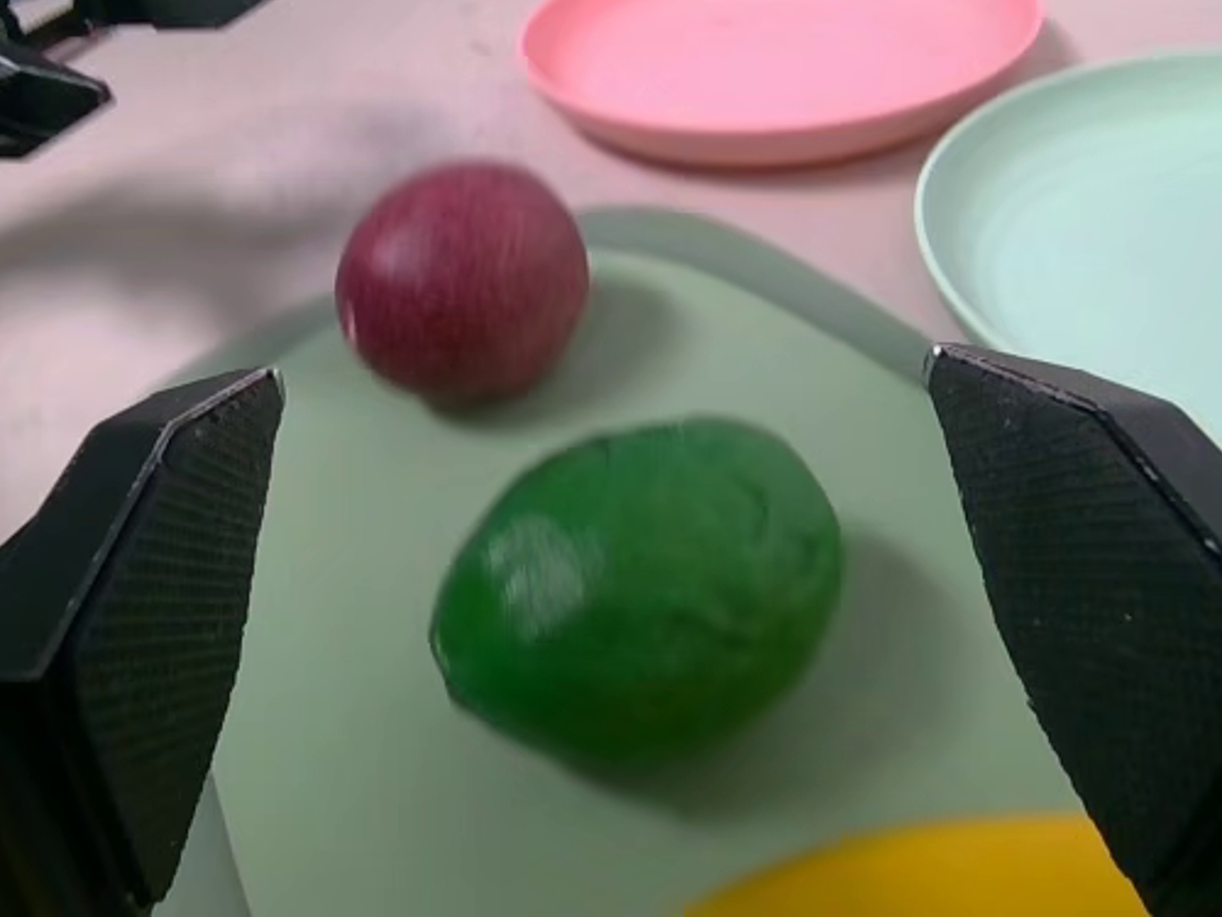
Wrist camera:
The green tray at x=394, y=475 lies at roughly 240 millimeters from the camera.
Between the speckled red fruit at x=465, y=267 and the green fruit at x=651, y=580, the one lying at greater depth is the speckled red fruit.
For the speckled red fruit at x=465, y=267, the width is 60 millimeters.
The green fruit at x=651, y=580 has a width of 69 millimeters.
